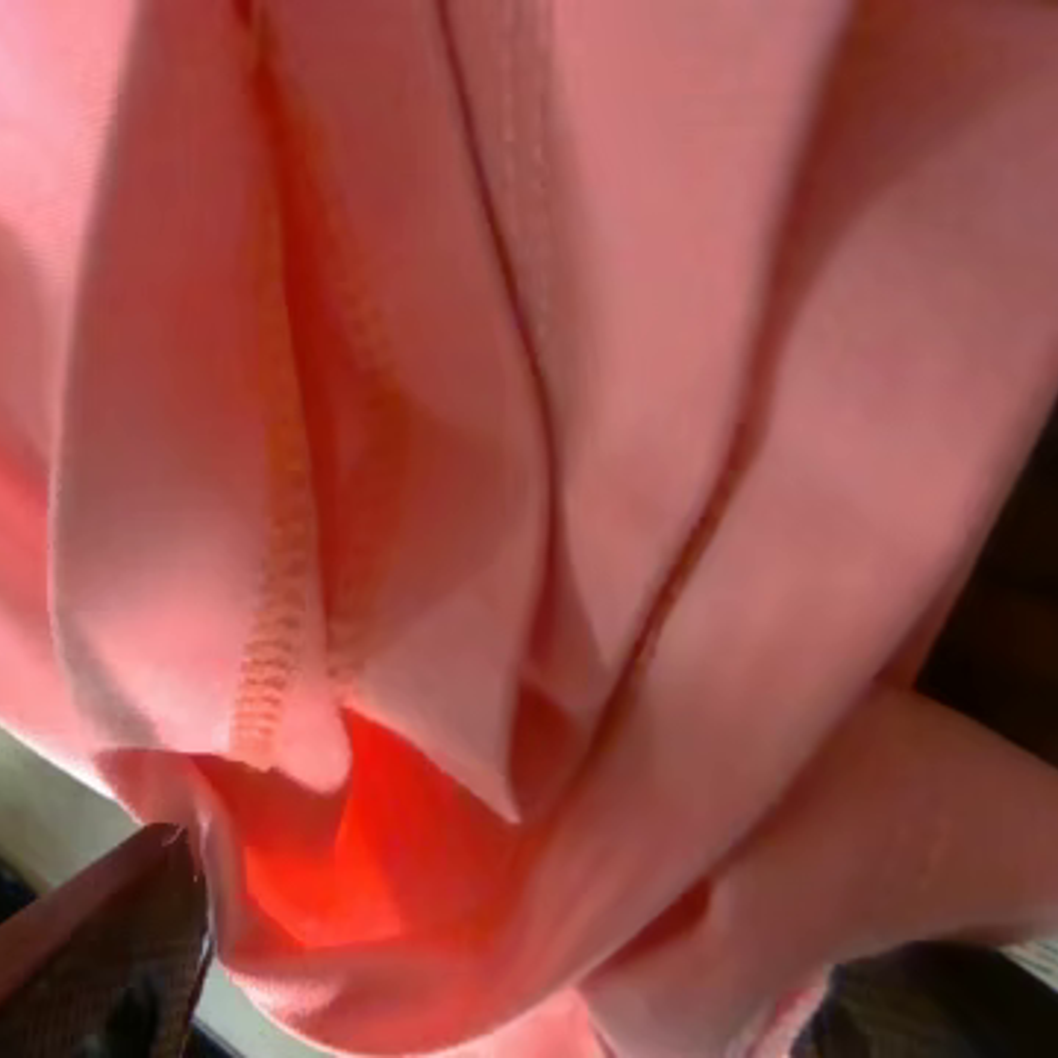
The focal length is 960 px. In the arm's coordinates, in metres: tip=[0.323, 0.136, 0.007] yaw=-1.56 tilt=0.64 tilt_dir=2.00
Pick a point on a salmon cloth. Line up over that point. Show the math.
Salmon cloth: at (392, 377)
Spot straight below the gripper: (483, 876)
Gap right in the image ≈ -0.012 m
Gap up in the image ≈ 0.050 m
Image right, in the arm's axes = (cos(yaw), sin(yaw)) = (cos(-1.56), sin(-1.56)) = (0.011, -1.000)
Image up, in the arm's axes = (-sin(yaw), cos(yaw)) = (1.000, 0.011)
Move = gap right · image right + gap up · image up = -0.012 · (0.011, -1.000) + 0.050 · (1.000, 0.011) = (0.050, 0.013) m
Goal = tip + move = (0.323, 0.136) + (0.050, 0.013) = (0.373, 0.149) m
Distance to move = √(0.050² + 0.013²) = 0.052 m
Already lined up (within 0.02 m)? 0.052 ≥ 0.02, so no
